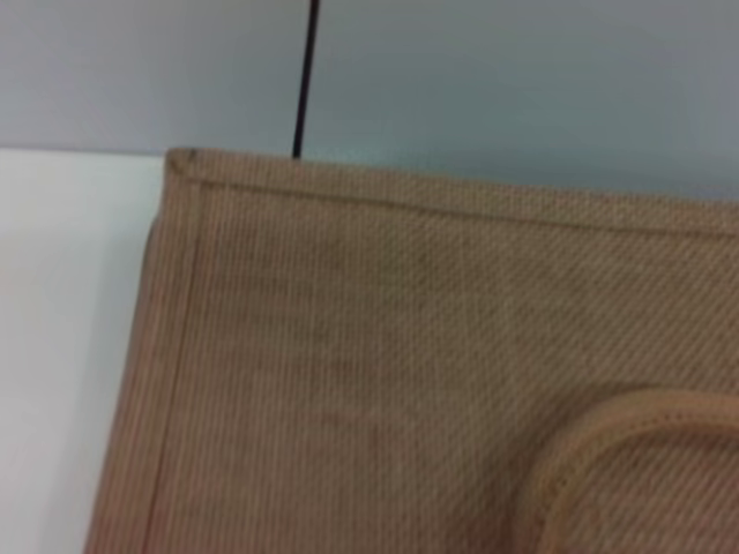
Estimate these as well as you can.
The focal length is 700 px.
Relative to the camera, the spot at (117,206) sits at a depth of 10 in.
The z-distance from the camera to the spot at (72,57) is 10 in.
The distance between the lens and the spot at (731,306) is 10 in.
Seen from the camera, the spot at (31,118) lies at a depth of 11 in.
Of the spot at (74,450) and the spot at (214,87), the lower depth value goes to the spot at (74,450).
